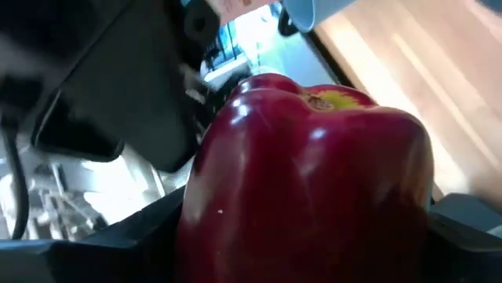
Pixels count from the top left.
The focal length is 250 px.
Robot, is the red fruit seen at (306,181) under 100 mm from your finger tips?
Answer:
yes
